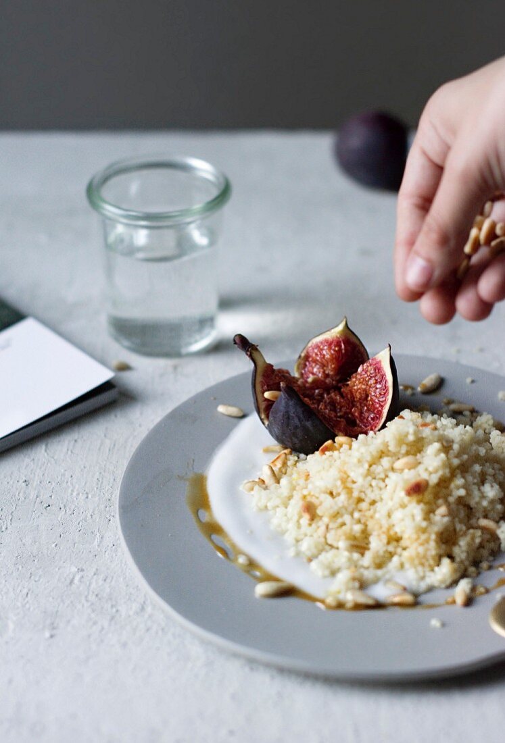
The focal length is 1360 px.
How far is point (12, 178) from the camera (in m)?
0.838
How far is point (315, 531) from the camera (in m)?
0.515
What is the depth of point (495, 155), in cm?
53.3
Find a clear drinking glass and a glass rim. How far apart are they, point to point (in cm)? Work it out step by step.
Clear drinking glass: pixel (161, 251), depth: about 64.3 cm
Glass rim: pixel (157, 216), depth: about 61.8 cm
Difference across the image: about 1.4 cm
Depth difference = 64.3 - 61.8 = 2.5 cm
Total distance = sqrt(difference across the image^2 + depth difference^2) = sqrt(1.4^2 + 2.5^2) = 2.9 cm
